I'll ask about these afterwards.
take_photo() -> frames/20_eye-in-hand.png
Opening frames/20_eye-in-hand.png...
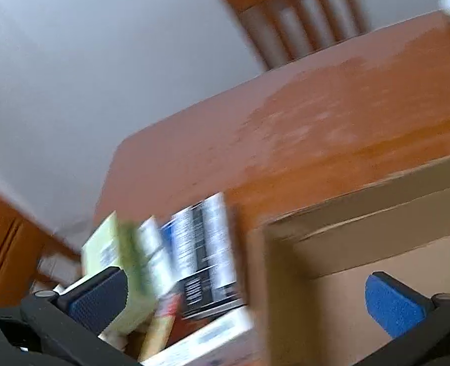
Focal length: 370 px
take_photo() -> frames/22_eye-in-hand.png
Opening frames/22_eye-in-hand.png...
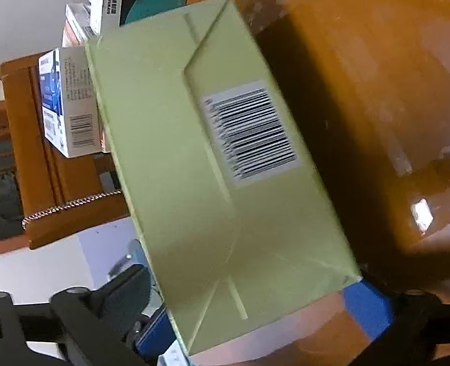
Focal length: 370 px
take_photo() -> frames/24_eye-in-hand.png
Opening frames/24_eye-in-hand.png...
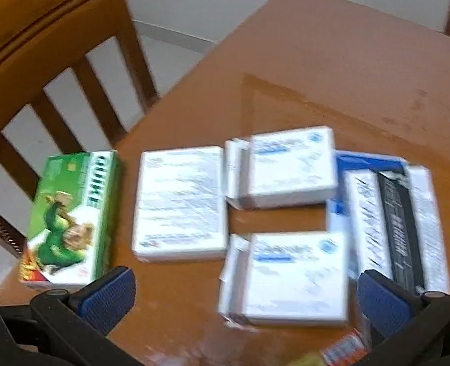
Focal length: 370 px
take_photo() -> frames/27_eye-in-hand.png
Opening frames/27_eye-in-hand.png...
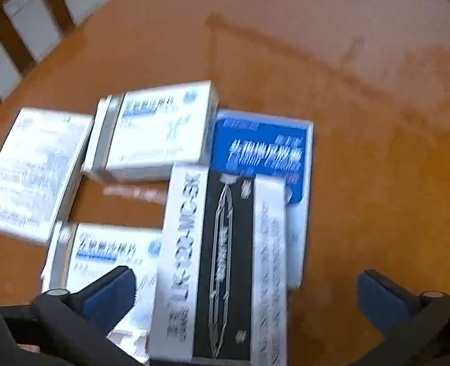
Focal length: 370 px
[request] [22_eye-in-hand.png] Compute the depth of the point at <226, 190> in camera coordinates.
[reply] 4.7 in
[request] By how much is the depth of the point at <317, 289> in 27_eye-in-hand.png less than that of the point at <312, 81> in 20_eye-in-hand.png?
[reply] 14.7 in
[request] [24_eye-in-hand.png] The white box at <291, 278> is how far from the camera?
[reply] 9.4 in
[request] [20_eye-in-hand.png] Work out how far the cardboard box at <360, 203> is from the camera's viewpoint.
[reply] 11.7 in
